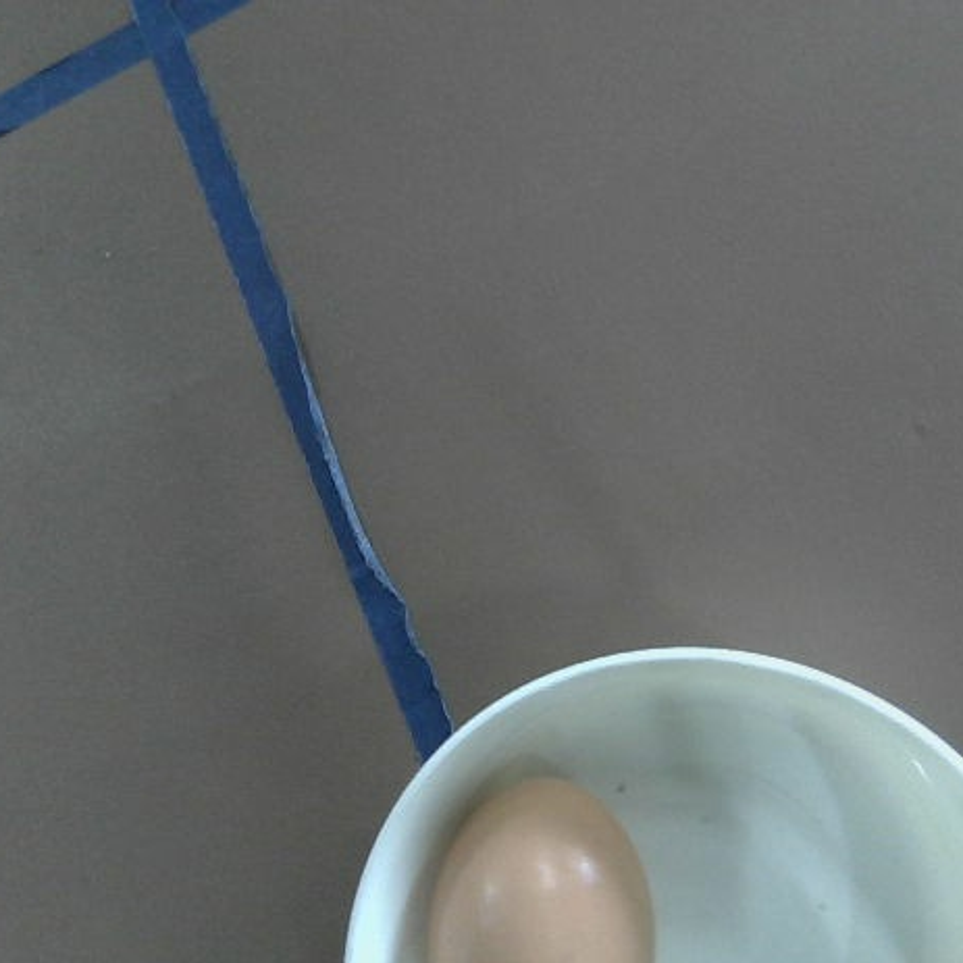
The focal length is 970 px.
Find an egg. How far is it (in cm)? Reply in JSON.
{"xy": [541, 895], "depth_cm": 17.4}
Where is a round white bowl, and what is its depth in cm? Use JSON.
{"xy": [828, 853], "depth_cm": 20.0}
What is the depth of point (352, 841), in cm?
22.2
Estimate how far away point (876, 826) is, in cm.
19.6
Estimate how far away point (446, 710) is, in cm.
21.8
